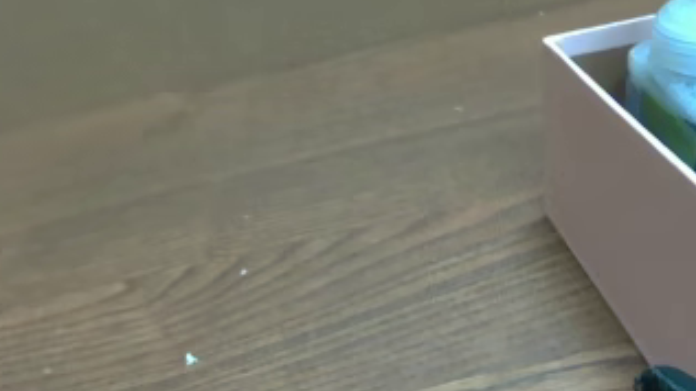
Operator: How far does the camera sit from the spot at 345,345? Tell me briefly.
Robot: Approximately 33.8cm.
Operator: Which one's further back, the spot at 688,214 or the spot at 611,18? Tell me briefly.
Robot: Probably the spot at 611,18.
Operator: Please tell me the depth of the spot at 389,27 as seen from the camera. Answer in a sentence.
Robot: The depth is 61.2cm.
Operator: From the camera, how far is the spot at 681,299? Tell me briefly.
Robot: Close to 26.4cm.
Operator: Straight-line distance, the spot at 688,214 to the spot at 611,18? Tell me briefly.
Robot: Approximately 38.5cm.
